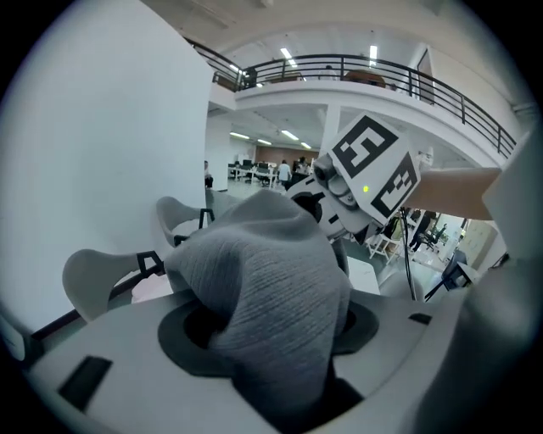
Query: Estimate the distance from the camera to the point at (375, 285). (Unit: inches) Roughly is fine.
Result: 17 in
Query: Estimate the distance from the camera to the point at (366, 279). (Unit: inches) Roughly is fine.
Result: 18 in
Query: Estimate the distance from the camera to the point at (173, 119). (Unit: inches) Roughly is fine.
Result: 28 in
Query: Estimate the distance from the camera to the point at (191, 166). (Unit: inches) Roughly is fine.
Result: 41 in
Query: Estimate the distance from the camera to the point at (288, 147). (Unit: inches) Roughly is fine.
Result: 185 in
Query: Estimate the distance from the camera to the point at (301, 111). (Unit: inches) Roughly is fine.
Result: 97 in
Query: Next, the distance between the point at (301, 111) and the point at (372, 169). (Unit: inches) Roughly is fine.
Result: 138 in
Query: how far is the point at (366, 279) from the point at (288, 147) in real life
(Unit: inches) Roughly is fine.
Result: 207 in
